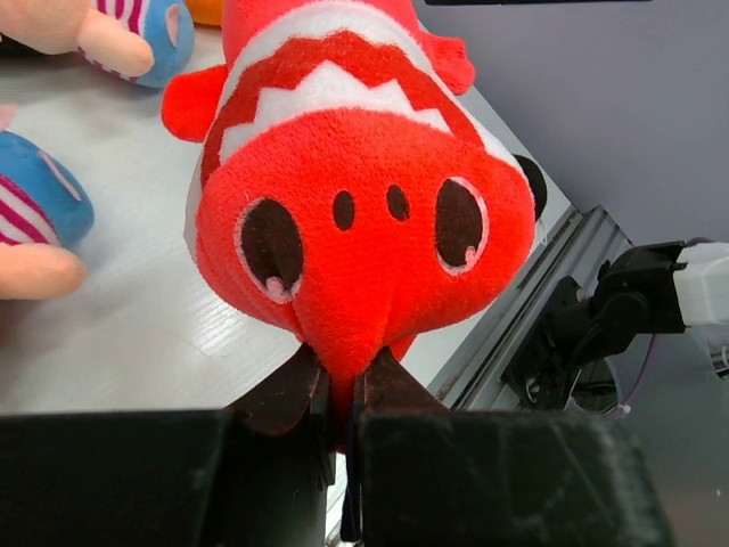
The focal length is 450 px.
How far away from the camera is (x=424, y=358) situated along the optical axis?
1.301ft

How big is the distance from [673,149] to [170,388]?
26.30 inches

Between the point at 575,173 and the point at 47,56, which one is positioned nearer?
the point at 47,56

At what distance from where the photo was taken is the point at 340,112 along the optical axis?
0.097 metres

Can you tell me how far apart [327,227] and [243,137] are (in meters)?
0.030

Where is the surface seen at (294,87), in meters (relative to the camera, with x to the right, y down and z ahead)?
(-0.017, -0.044, 0.102)

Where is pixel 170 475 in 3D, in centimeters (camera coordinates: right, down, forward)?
(-1.4, 1.4, 3.1)

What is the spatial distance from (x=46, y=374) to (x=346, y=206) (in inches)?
9.72

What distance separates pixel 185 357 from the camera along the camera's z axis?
0.962 ft

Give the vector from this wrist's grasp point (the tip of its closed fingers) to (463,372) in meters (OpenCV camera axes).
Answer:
(0.094, 0.069, 0.264)

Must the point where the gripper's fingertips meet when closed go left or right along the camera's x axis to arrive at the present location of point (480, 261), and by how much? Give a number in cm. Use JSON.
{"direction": "right", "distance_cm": 3.4}

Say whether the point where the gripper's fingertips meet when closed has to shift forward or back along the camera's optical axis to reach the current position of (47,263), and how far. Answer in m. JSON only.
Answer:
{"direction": "forward", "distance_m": 0.065}

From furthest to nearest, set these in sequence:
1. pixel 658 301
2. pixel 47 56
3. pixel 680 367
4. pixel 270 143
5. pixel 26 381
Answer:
pixel 680 367, pixel 658 301, pixel 47 56, pixel 26 381, pixel 270 143

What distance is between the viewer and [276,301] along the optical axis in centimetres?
10.2

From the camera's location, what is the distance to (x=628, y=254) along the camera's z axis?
423 mm

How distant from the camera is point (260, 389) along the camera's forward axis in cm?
8.9

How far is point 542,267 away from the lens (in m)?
0.564

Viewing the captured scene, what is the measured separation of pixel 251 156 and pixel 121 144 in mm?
294

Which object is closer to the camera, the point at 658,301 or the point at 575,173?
the point at 658,301

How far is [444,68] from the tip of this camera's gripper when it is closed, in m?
0.105

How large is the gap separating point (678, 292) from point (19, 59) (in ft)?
1.760

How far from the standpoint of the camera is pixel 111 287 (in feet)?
0.944

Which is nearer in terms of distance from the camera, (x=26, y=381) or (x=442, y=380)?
(x=26, y=381)

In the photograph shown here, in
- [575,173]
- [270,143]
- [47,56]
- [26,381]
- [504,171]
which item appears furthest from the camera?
[575,173]

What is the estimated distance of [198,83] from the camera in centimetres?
15.4

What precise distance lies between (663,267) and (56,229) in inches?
16.97

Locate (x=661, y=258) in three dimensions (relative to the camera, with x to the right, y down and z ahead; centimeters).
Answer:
(25.7, -1.9, 38.7)
